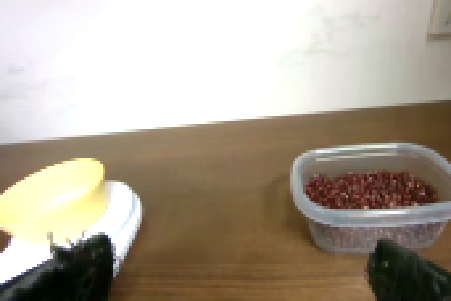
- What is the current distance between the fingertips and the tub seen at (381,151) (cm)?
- 28.1 cm
